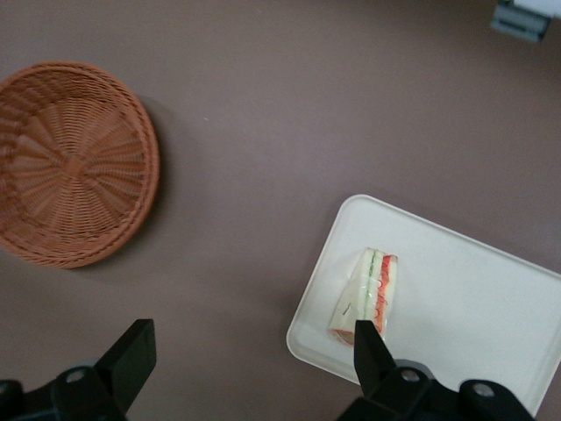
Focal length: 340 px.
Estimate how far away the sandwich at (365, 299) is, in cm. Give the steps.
True size ≈ 14.8 cm
Edges: (349, 345), (384, 252)
Size in pixels = √((384 − 349)² + (345 − 252)²) = 99 px
Distance from the camera = focal length × true size ÷ size in pixels = 340 × 14.8 ÷ 99 = 50.8 cm
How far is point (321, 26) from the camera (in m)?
0.51
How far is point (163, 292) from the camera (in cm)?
52.7
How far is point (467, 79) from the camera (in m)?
0.49
